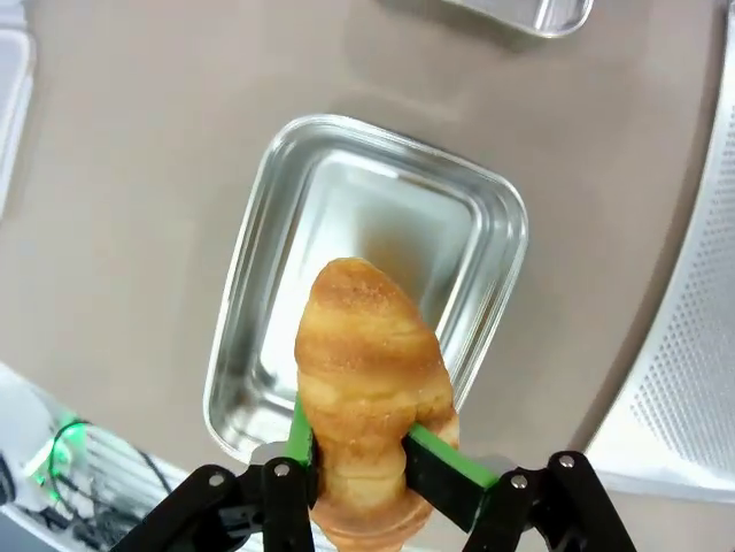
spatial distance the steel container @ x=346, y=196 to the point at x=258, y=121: 6.9 centimetres
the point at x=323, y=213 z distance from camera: 23.3 centimetres
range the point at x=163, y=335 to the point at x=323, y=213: 14.3 centimetres
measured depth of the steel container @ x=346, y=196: 23.0 centimetres
